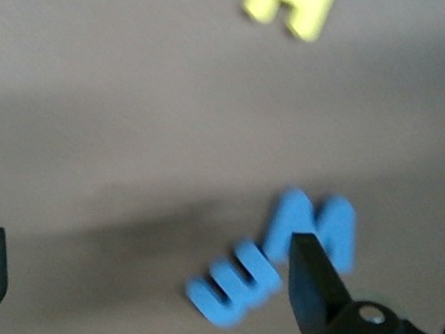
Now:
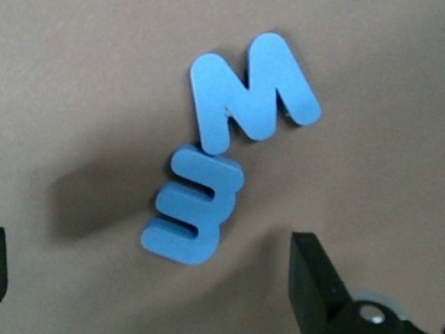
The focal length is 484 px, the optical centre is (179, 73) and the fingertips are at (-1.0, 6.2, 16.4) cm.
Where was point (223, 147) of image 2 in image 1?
[277, 254]
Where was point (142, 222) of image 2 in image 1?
[190, 273]
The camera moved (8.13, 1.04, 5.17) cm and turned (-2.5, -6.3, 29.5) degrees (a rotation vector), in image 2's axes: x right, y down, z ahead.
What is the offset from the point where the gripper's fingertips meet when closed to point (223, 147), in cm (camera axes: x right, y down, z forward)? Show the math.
In image 1: (277, 254)
Lens distortion: small
Corrected for the turn = (277, 254) rotated by (2.5, 6.3, -29.5) degrees = (404, 151)
Shift in x = 404 - 223 = 181 px
Pixels from centre = 404 - 179 = 225 px
Depth = (focal length * move right - pixels from centre * move ahead) / shift = (484 * 8.13 - 225 * 5.17) / 181 = (3934.92 - 1163.25) / 181 = 2771.67 / 181 = 15.3 cm
Right of the camera = (x - centre x) * depth / focal length = (223 - 179) * 15.3 / 484 = 1.4 cm
Down from the camera = (y - centre y) * depth / focal length = (147 - 73) * 15.3 / 484 = 2.3 cm
From the fingertips = (right, down, depth) - fingertips = (1.4, 2.3, 15.3) - (-1.0, 6.2, 16.4) = (2.4, -3.9, -1.1) cm
Between the fingers? no
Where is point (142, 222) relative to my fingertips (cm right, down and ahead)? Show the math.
In image 1: (190, 273)
Lens distortion: small
Corrected for the turn = (190, 273) rotated by (2.5, 6.3, -29.5) degrees = (333, 209)
Shift in x = 333 - 142 = 191 px
Pixels from centre = 333 - 179 = 154 px
Depth = (focal length * move right - pixels from centre * move ahead) / shift = (484 * 8.13 - 154 * 5.17) / 191 = (3934.92 - 796.18) / 191 = 3138.74 / 191 = 16.4 cm
Right of the camera = (x - centre x) * depth / focal length = (142 - 179) * 16.4 / 484 = -1.3 cm
Down from the camera = (y - centre y) * depth / focal length = (222 - 73) * 16.4 / 484 = 5.0 cm
From the fingertips = (right, down, depth) - fingertips = (-1.3, 5.0, 16.4) - (-1.0, 6.2, 16.4) = (-0.3, -1.2, 0.0) cm
Between the fingers? maybe
